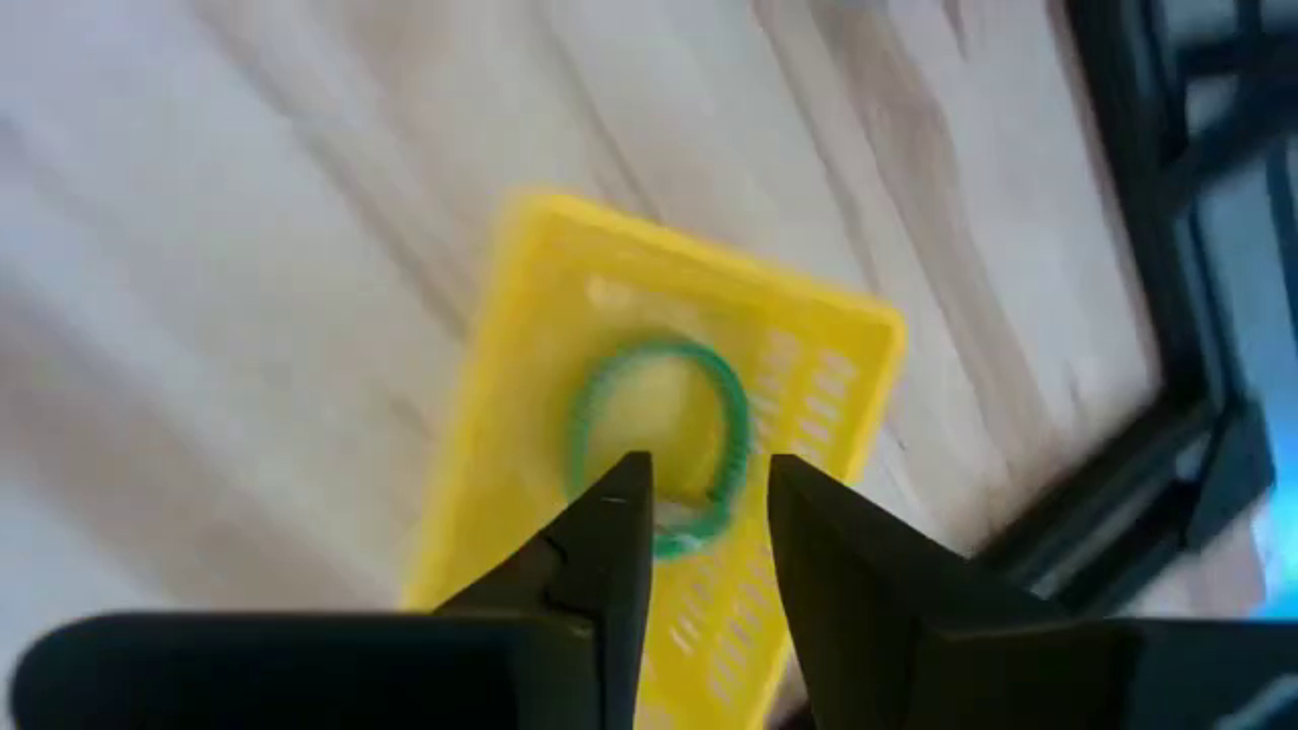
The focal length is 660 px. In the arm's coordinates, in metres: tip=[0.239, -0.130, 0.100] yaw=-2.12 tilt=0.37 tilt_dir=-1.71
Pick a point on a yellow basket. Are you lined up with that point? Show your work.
Yellow basket: pixel (605, 276)
Going straight down, the gripper lands at: (569, 358)
Error right in the picture ≈ 0.011 m
Error up in the picture ≈ 0.026 m
Picture right, in the arm's axes = (cos(yaw), sin(yaw)) = (cos(-2.12), sin(-2.12)) = (-0.522, -0.853)
Picture up, in the arm's axes = (-sin(yaw), cos(yaw)) = (0.853, -0.522)
Move = error right × picture right + error up × picture up = 0.011 × (-0.522, -0.853) + 0.026 × (0.853, -0.522) = (0.016, -0.023) m
Target = tip + move = (0.239, -0.130) + (0.016, -0.023) = (0.255, -0.153) m
Length of the move = √(0.016² + (-0.023)²) = 0.028 m
Lined up (within 0.02 m)? 0.028 ≥ 0.02, so no
